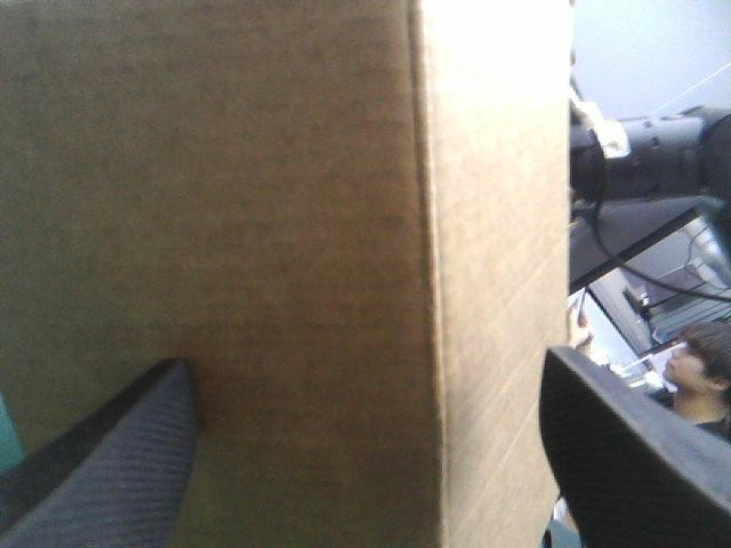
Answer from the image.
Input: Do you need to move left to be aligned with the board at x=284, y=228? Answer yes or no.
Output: Yes
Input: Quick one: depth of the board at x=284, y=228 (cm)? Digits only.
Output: 10.3
